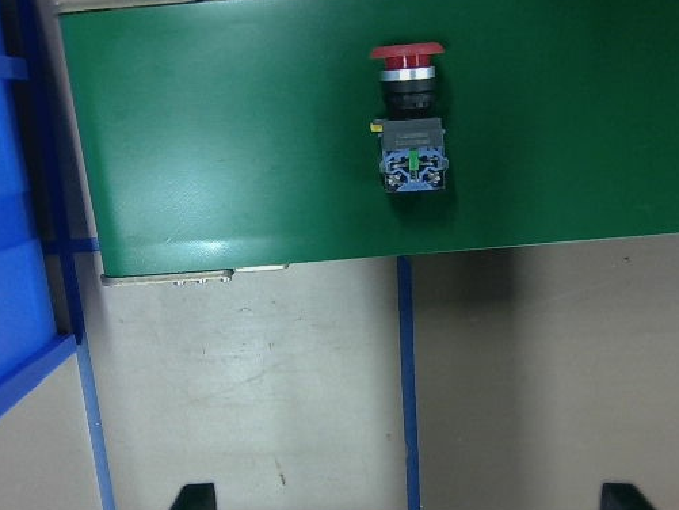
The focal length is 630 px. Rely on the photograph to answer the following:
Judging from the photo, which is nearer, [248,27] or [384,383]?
[248,27]

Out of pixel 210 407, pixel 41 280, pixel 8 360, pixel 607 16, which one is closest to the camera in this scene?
pixel 607 16

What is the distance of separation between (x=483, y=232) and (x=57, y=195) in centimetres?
29.2

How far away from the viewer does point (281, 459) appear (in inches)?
19.07

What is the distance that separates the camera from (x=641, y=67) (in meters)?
0.35

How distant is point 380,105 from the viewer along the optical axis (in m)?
0.36

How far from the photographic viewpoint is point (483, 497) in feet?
1.60

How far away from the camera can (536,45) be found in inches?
13.91

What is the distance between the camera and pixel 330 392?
0.47m

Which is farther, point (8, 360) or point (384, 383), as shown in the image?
point (384, 383)

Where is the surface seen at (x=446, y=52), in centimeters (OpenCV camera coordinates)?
(6.1, -11.4, 35.6)

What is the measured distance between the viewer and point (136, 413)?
48.0 cm

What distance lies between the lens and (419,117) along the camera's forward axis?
1.168ft

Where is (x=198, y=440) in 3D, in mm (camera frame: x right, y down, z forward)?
(-108, 142, 483)

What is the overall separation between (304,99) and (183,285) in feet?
0.57

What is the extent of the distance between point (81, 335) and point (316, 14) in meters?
0.28

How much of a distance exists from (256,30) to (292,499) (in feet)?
1.13

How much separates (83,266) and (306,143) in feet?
0.66

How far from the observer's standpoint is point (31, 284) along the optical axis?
0.43 metres

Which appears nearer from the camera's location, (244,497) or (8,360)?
(8,360)

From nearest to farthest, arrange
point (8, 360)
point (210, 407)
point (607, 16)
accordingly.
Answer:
point (607, 16) → point (8, 360) → point (210, 407)

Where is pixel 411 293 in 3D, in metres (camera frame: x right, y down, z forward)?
(0.052, 0.028, 0.455)

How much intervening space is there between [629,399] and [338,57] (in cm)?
33.1
